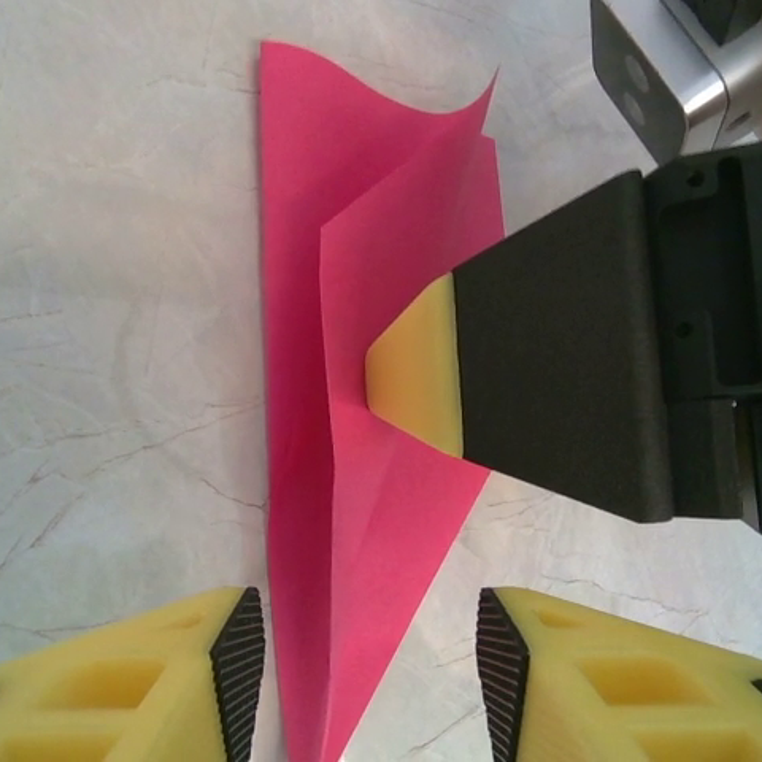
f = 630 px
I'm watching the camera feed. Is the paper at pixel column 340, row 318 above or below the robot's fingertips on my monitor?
In the picture, the paper at pixel column 340, row 318 is above the robot's fingertips.
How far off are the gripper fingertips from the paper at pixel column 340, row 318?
85 mm, roughly.
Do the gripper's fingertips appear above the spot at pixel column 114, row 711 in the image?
Yes.
